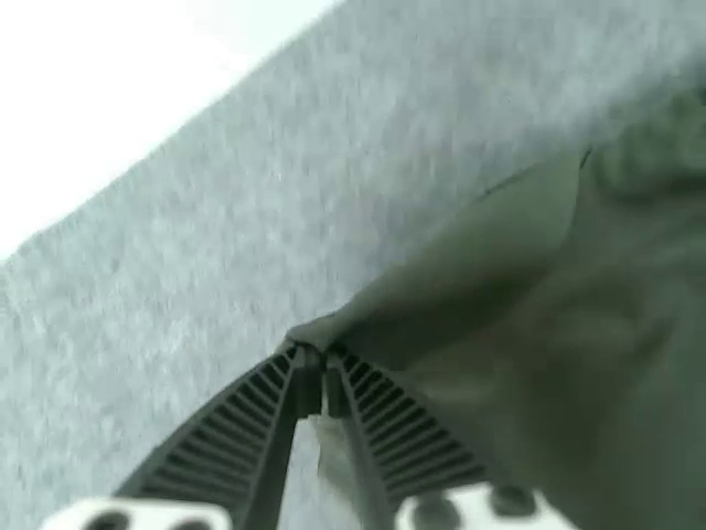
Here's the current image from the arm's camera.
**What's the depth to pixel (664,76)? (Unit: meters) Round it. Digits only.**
0.22

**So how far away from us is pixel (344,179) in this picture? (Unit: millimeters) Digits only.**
257

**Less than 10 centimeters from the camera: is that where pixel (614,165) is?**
no

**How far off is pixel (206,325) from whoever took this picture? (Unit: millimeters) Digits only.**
261

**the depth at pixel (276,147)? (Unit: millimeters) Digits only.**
273

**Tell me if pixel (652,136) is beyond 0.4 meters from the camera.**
no

